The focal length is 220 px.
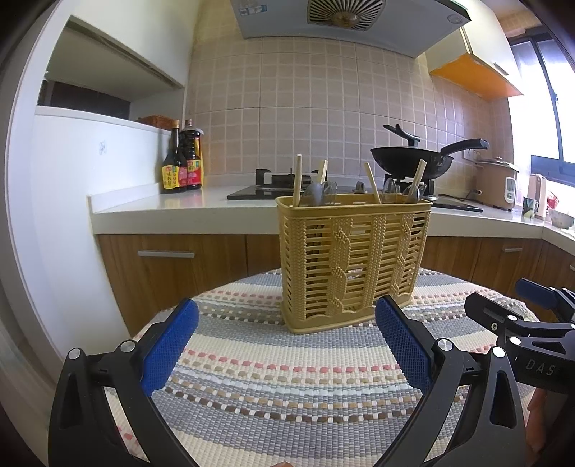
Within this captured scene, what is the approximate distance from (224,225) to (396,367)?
347 millimetres

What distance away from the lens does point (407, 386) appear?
15.4 cm

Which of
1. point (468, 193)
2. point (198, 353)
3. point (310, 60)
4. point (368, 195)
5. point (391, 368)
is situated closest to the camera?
point (391, 368)

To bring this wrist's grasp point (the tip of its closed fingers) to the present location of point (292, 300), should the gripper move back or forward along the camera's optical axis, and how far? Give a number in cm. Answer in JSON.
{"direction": "forward", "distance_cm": 10.3}

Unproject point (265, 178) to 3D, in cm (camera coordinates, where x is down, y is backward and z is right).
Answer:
(-19.3, -69.7, -7.2)

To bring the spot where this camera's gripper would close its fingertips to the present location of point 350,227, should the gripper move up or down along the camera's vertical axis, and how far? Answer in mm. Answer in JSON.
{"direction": "up", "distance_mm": 45}

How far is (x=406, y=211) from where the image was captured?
0.728ft

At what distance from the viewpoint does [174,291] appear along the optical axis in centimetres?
45.1

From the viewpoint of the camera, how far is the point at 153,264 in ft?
1.406

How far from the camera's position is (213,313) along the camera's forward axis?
0.278m

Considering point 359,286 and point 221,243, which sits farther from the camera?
point 221,243

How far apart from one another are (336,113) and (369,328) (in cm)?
92.9

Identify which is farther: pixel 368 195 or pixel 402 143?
pixel 402 143

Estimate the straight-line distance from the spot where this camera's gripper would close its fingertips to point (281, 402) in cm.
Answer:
11.3

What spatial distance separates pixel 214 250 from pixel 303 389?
0.312m

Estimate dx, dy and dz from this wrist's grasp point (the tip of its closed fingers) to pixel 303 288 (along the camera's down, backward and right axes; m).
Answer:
(0.017, -0.095, 0.016)

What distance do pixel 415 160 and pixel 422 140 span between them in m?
0.509

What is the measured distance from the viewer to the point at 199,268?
42.8 centimetres

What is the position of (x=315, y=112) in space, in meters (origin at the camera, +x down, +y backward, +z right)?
(-0.560, -0.869, 0.124)

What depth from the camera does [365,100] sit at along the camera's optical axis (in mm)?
845

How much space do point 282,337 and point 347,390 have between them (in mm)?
101

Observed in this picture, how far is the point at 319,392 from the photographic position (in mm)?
165

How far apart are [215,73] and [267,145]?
46.8 cm

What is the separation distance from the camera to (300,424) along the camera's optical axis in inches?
5.24

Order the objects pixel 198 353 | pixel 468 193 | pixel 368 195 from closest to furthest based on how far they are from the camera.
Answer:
pixel 198 353 < pixel 368 195 < pixel 468 193

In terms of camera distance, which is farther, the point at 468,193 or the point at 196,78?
the point at 468,193

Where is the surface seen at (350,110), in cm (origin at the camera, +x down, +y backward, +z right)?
(-58.5, -86.3, 29.0)
